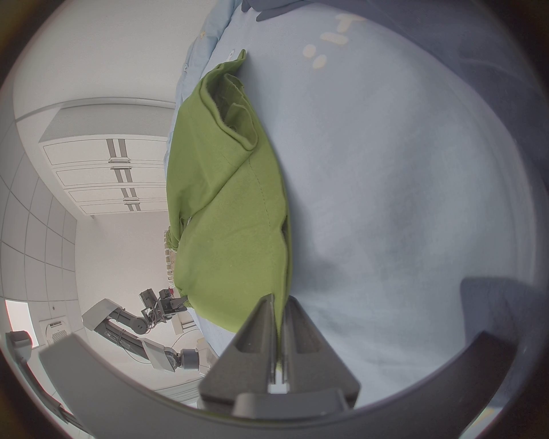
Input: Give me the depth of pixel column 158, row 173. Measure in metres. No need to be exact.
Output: 1.42 metres from the camera.
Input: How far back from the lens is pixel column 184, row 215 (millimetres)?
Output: Maybe 243 millimetres.
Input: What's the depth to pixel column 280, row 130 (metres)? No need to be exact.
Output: I'd say 0.09 metres.
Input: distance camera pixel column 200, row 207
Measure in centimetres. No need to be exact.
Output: I'd estimate 18 centimetres.
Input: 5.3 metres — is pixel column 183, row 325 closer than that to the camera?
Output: yes
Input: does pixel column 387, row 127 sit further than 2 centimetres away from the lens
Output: yes
